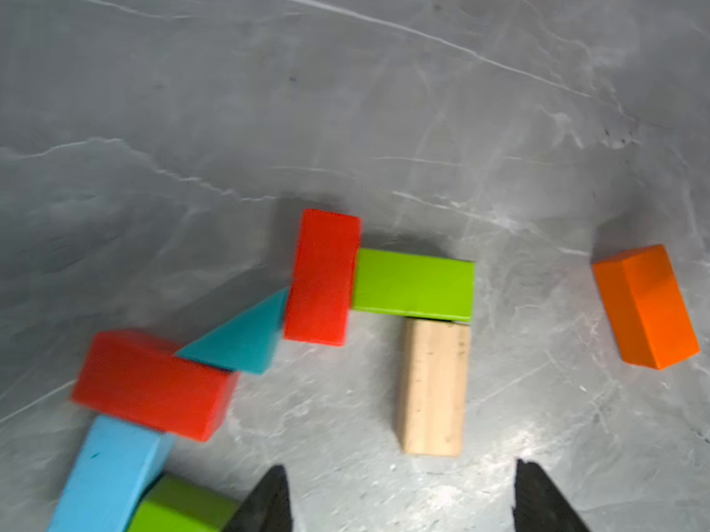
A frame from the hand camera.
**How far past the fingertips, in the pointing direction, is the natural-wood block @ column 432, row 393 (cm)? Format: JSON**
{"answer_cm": 8.9}

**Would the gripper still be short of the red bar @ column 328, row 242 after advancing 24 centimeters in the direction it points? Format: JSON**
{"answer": false}

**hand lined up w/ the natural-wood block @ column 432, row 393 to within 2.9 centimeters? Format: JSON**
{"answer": false}

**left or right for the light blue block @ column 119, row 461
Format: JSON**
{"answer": "left"}

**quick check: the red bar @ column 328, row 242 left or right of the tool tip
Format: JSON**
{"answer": "left"}

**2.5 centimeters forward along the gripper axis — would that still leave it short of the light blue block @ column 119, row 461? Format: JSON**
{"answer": true}

